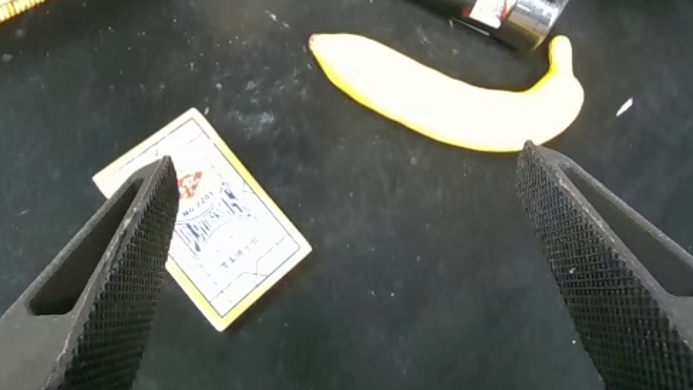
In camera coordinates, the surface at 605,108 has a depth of 34 centimeters.
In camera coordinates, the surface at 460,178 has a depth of 29 centimeters.
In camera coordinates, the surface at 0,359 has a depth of 6 centimeters.
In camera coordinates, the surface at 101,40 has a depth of 24 centimeters.
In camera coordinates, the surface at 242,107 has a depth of 25 centimeters.
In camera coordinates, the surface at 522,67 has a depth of 32 centimeters.
